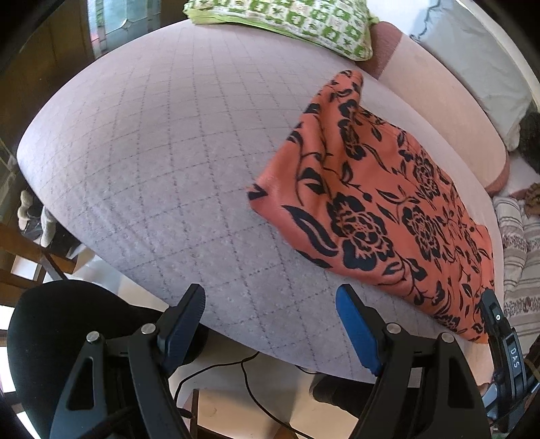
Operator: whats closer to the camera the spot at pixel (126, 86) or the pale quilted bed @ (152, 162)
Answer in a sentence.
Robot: In the depth comparison of the spot at pixel (126, 86) and the pale quilted bed @ (152, 162), the closer one is the pale quilted bed @ (152, 162).
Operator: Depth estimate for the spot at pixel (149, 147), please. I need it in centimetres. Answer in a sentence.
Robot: The distance from the camera to the spot at pixel (149, 147) is 17.4 cm.
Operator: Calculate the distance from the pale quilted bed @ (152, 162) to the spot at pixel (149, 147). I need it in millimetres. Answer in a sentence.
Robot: The segment joining the pale quilted bed @ (152, 162) and the spot at pixel (149, 147) has a length of 22 mm.
